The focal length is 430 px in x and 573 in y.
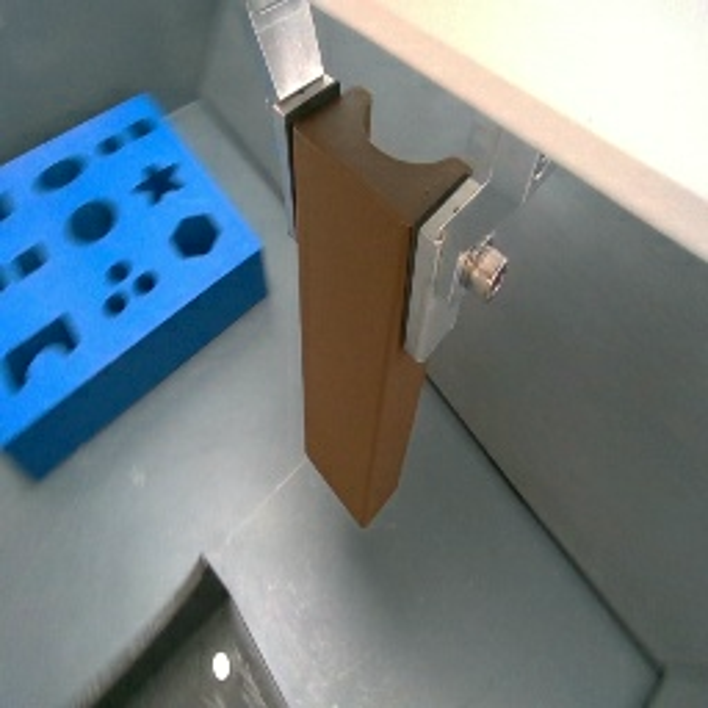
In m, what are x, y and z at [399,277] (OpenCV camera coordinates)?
(0.015, -0.016, 0.118)

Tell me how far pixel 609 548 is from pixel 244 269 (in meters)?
0.329

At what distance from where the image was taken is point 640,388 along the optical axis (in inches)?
11.46

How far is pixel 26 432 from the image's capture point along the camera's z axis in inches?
12.08

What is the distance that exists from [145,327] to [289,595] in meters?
0.191

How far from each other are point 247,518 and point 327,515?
2.43 inches

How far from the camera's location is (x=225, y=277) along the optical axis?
37.0 cm

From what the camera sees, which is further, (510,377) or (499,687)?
(510,377)

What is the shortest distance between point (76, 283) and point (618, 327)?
0.421 meters

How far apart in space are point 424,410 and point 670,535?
0.181 m

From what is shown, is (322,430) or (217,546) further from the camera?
(217,546)

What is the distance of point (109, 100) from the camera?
493mm

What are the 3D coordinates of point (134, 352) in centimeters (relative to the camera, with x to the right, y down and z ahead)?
(-16.8, -0.1, 34.0)

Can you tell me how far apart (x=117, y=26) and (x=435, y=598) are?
53.6 centimetres

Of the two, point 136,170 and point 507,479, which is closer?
point 507,479

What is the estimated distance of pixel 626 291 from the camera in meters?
0.295

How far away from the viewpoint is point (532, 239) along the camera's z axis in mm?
329

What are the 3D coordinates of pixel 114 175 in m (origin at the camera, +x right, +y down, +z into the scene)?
(-0.224, -0.130, 0.415)

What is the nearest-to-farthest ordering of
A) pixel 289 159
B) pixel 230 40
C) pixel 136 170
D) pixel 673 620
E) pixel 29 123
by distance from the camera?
1. pixel 289 159
2. pixel 673 620
3. pixel 136 170
4. pixel 29 123
5. pixel 230 40

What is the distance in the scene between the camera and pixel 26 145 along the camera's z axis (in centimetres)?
46.0

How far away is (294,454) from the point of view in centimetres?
35.4

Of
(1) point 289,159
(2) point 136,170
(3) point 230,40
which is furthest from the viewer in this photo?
(3) point 230,40

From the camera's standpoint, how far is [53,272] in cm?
36.3
